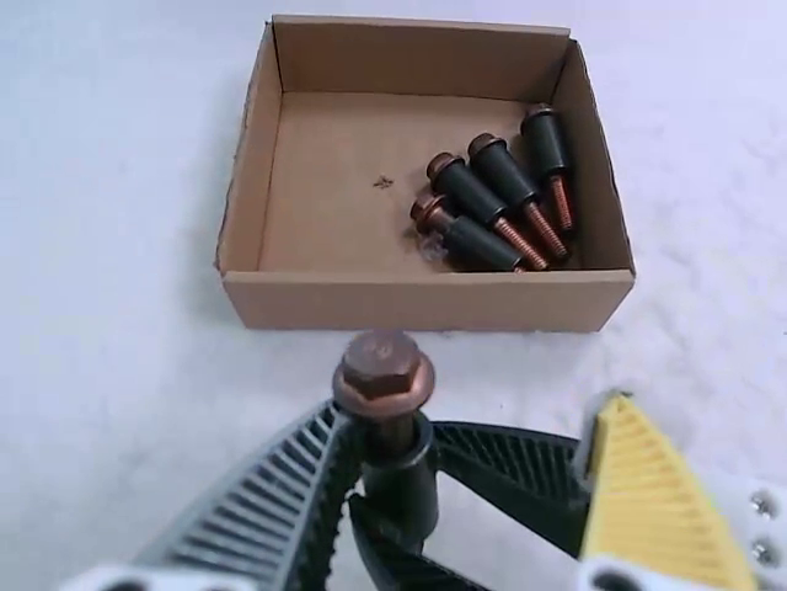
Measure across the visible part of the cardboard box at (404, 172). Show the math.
Physical size ≈ 16.2 cm
Edges: (232, 171), (612, 175)
Size in pixels = √((612 - 232)² + (175 - 171)²) = 380 px
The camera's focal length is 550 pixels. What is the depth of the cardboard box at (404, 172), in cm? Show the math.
Depth = focal length · physical size / size in pixels = 550 · 16.2 / 380 = 23.4 cm
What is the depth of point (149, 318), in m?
0.230
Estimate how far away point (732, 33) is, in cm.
31.9
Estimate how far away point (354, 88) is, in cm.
30.2
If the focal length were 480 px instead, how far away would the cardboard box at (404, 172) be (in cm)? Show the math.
Depth = focal length · physical size / size in pixels = 480 · 16.2 / 380 = 20.5 cm
